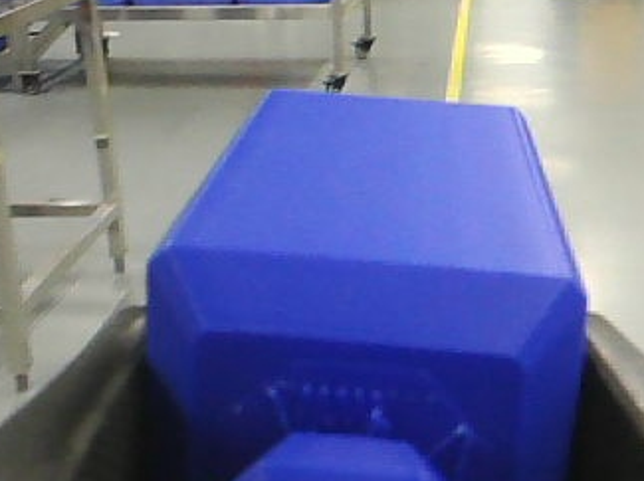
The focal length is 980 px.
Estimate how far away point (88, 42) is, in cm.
241.1
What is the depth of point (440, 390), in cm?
10.1
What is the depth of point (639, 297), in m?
2.343
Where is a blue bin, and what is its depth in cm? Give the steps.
Pixel: (367, 268)
Endpoints: (144, 360), (580, 383)
Size in the image = √((580 − 144)² + (383 − 360)²) = 437 px
Actual size ≈ 4.4 cm
Distance = focal length × actual size ÷ size in the image = 980 × 4.4 ÷ 437 = 9.9 cm
